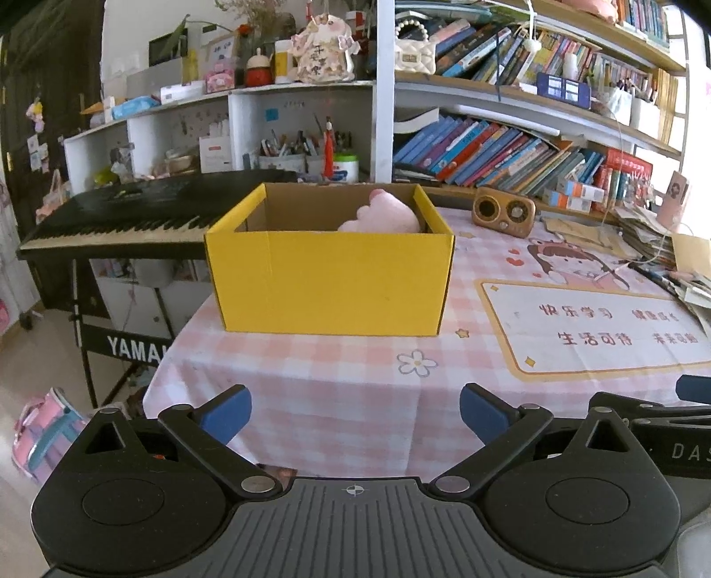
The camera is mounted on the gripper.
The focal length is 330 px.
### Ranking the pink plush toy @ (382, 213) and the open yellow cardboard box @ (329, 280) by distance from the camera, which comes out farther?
The pink plush toy is farther.

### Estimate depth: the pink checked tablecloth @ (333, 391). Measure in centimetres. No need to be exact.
Maybe 31 centimetres.

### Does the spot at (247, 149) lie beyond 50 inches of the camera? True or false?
false

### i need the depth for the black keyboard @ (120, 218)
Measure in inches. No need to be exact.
Depth: 27 inches.

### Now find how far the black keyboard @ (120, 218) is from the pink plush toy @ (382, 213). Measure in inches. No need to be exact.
Somewhere around 29 inches.

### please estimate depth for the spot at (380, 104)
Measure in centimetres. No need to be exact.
Its depth is about 65 centimetres.

